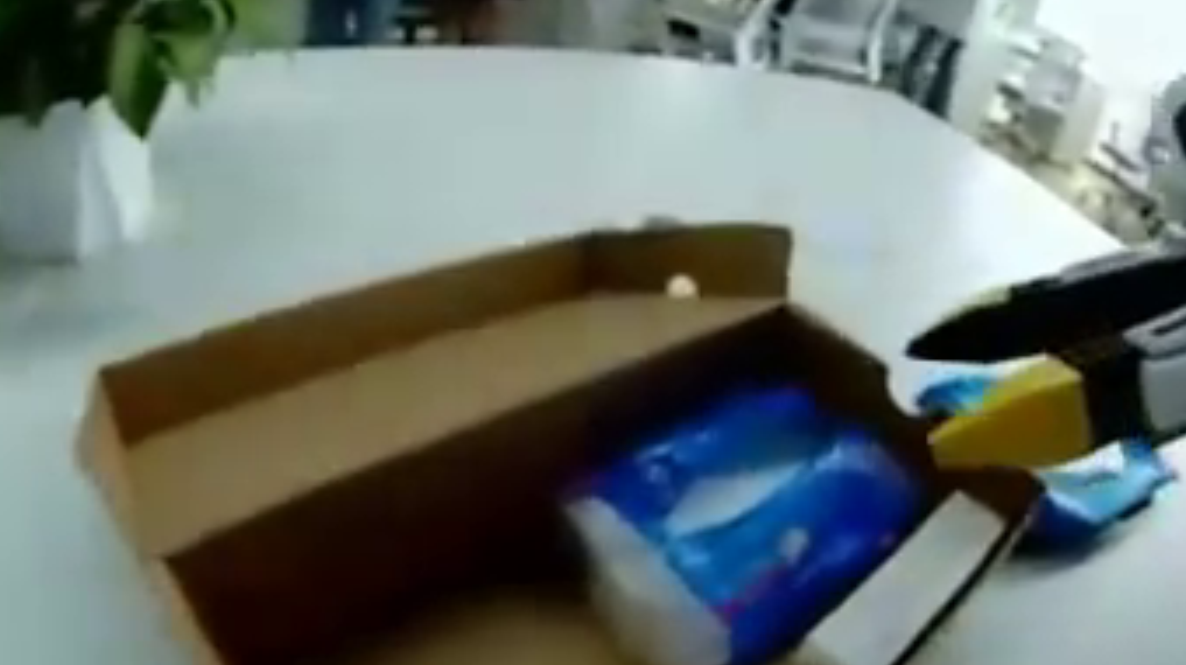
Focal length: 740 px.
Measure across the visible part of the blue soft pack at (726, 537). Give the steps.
Physical size ≈ 13.7 cm
Edges: (605, 619), (870, 442)
Apparent size = sqrt((870 - 605)^2 + (619 - 442)^2) = 319 px
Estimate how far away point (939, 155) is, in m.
0.962
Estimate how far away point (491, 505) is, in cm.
27.6
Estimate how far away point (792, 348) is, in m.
0.348
